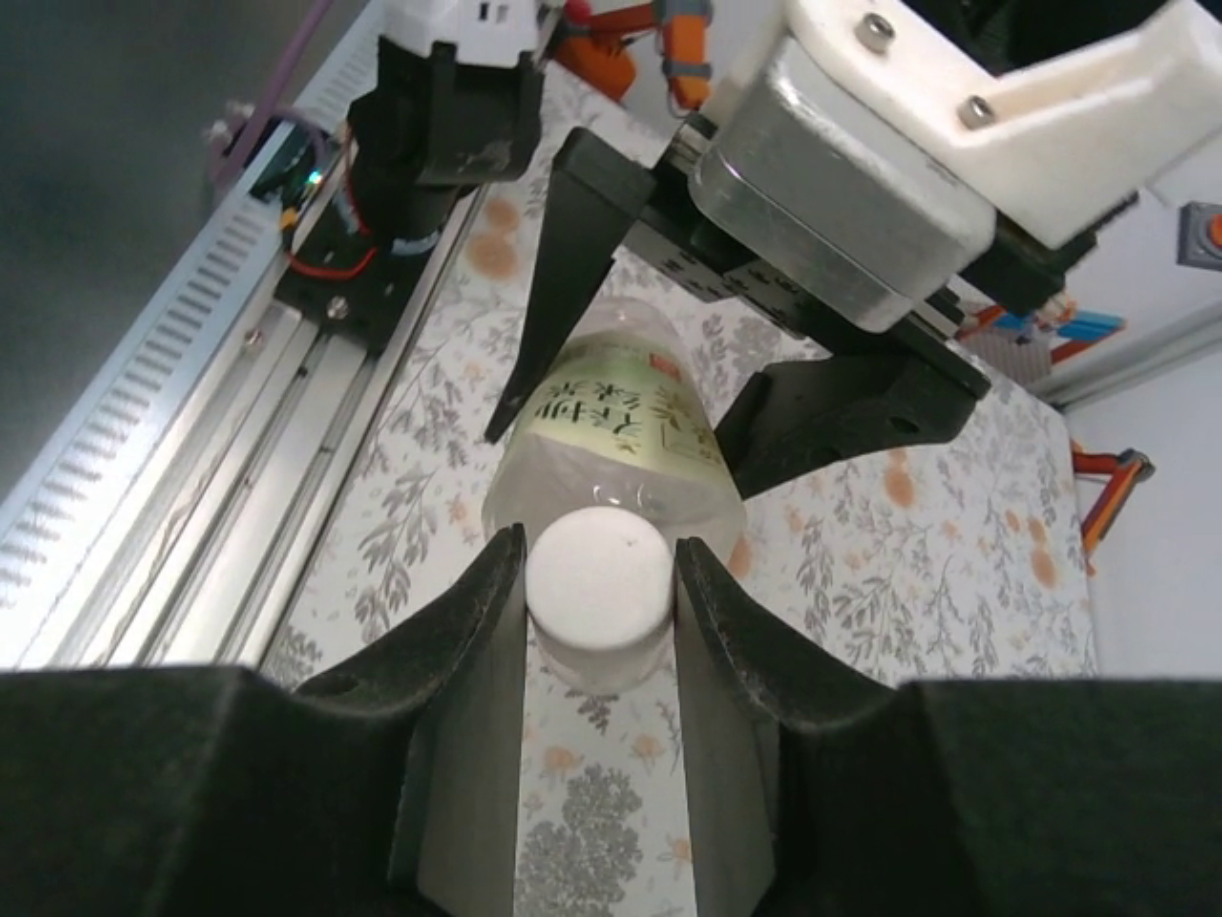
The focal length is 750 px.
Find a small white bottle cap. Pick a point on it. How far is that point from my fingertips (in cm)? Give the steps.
Where the fingertips would meet: pixel (605, 552), depth: about 14.9 cm
Small white bottle cap: pixel (600, 564), depth: about 12.4 cm
Forward = object depth - fingertip depth = 12.4 - 14.9 = -2.5 cm
Right of the fingertips: about -0.1 cm
Down from the fingertips: about -0.1 cm
Total distance = sqrt(forward^2 + right^2 + down^2) = sqrt((-2.5)^2 + (-0.1)^2 + (-0.1)^2) = 2.5 cm
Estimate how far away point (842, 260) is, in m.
0.12
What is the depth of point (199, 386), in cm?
40.0
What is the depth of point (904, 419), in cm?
17.9
